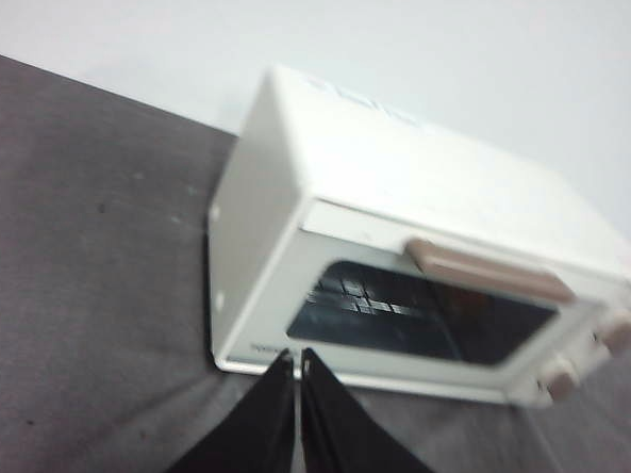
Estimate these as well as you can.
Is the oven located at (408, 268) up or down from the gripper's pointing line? Down.
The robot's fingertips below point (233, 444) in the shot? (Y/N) N.
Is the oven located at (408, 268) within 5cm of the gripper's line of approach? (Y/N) N.
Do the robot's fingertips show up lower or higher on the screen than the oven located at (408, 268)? Lower.
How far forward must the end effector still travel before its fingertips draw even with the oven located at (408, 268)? 19.5cm.
